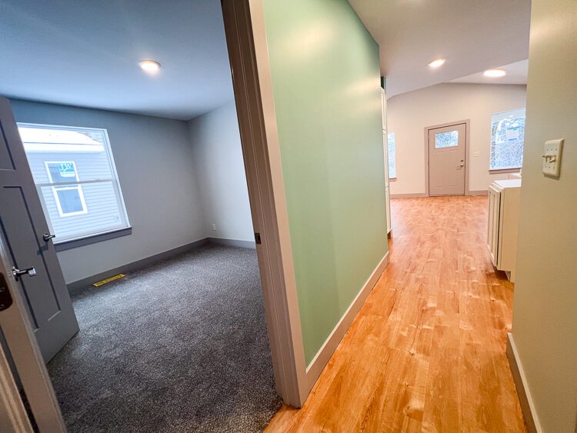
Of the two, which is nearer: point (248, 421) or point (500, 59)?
point (248, 421)

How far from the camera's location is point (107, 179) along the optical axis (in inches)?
135

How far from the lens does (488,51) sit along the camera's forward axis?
9.46 feet

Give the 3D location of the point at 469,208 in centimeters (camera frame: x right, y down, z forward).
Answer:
(378, -16, 491)

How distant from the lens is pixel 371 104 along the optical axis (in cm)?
225

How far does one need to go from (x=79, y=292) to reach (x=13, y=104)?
2282 mm

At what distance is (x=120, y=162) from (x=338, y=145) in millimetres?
3434

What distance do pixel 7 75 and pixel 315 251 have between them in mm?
3140

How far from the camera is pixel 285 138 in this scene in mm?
1113

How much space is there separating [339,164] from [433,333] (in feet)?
4.28

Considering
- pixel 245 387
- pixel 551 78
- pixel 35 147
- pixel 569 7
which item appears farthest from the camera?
pixel 35 147

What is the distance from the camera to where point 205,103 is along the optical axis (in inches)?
138

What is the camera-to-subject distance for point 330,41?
151 centimetres

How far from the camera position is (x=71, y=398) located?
1.39 metres

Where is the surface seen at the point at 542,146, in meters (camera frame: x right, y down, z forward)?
(0.94, -0.26, 0.87)

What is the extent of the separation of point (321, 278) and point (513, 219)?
1805 millimetres

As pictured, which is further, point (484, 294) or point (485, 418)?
point (484, 294)

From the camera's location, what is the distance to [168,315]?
223 cm

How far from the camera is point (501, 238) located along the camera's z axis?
80.7 inches

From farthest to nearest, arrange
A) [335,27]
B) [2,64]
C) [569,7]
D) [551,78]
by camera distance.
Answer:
[2,64] > [335,27] > [551,78] > [569,7]

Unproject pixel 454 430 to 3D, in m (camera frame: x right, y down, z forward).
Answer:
(0.71, 0.91, 1.00)

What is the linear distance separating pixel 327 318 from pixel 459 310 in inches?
44.2
